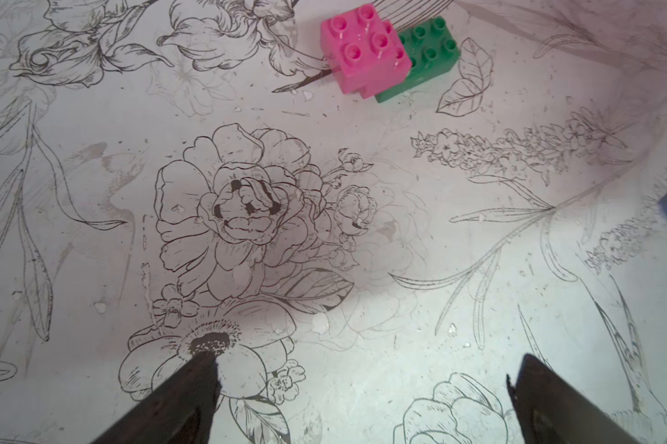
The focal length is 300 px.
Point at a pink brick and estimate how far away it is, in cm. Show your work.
Pixel: (363, 48)
Endpoints: (344, 13), (383, 90)
Size in the image = sqrt((383 - 344)**2 + (90 - 13)**2) = 86 px
Physical size ~ 4.6 cm
Distance = focal length * physical size / size in the image = 300 * 4.6 / 86 = 16.0 cm
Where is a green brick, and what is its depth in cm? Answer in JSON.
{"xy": [432, 51], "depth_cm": 20.5}
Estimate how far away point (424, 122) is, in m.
0.221
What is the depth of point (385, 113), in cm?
21.7
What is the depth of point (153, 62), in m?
0.200
